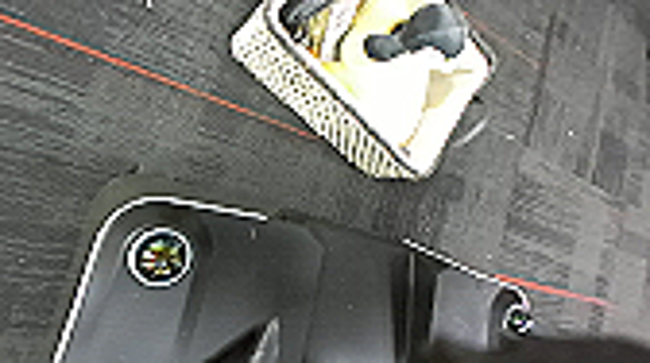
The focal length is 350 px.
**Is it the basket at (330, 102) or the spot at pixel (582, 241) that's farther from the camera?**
The spot at pixel (582, 241).

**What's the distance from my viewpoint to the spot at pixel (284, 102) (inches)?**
~26.0 in.

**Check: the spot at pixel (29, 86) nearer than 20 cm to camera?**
No.

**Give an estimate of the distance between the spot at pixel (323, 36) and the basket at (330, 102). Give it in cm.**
~9.7 cm.

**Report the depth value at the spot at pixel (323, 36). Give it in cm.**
~51.9 cm.

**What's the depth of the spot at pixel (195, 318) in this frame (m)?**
~0.339 m.

